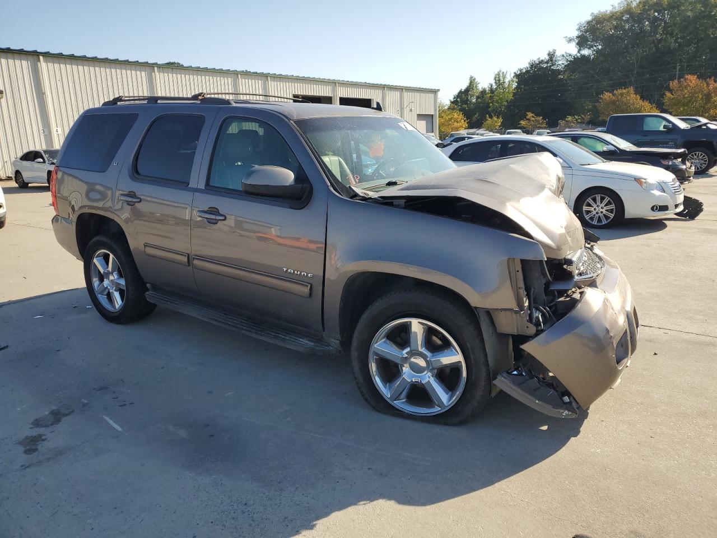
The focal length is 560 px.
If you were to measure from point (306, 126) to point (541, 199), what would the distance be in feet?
5.62

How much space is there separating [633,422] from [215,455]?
8.31 feet

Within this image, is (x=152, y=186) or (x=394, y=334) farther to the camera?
(x=152, y=186)

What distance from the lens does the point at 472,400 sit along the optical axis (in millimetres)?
3285

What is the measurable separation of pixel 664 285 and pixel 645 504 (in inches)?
166

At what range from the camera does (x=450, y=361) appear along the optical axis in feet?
10.8

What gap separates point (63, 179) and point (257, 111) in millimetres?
2586

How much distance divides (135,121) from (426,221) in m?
3.24

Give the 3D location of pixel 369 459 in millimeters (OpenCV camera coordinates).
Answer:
(61, 1073, 3135)

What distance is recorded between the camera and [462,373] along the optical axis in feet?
10.8

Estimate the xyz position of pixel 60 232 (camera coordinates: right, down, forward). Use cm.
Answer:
(-306, -37, 572)

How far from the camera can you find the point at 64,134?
84.0 ft

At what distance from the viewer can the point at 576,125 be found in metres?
54.3

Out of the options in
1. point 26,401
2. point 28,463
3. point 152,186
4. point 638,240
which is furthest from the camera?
point 638,240

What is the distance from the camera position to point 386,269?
3.37 metres

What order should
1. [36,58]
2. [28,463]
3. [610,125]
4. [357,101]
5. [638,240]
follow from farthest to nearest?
[357,101]
[36,58]
[610,125]
[638,240]
[28,463]

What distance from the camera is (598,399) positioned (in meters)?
3.74

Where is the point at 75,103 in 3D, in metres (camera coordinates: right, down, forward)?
(-13.05, -7.63, 25.69)

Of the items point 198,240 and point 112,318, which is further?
point 112,318

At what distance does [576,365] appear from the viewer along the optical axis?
3.02 m

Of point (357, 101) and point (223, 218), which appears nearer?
point (223, 218)

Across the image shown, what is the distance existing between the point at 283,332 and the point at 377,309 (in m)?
0.90

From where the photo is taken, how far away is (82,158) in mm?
5418
